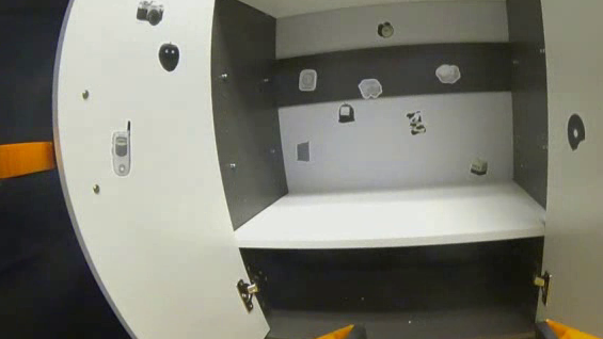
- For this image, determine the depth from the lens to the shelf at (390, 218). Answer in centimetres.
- The shelf at (390, 218) sits about 51.0cm away.
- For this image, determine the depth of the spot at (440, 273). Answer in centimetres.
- The spot at (440, 273) sits about 62.4cm away.
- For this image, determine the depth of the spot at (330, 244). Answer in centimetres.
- The spot at (330, 244) sits about 46.0cm away.
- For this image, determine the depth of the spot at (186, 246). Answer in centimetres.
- The spot at (186, 246) sits about 45.6cm away.
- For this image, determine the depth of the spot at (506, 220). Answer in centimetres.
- The spot at (506, 220) sits about 40.6cm away.
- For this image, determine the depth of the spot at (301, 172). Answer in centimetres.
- The spot at (301, 172) sits about 75.2cm away.
